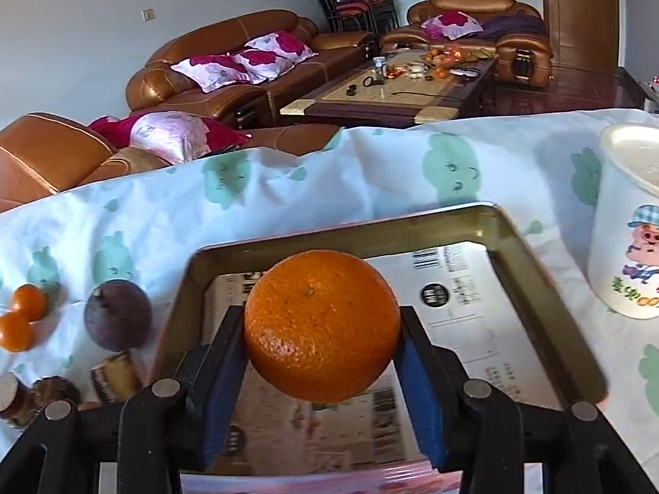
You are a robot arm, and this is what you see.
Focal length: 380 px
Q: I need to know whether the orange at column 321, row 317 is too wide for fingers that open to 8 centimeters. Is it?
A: no
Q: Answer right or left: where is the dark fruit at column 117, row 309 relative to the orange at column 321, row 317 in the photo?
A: left
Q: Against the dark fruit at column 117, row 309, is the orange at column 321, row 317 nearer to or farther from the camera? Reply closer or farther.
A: closer
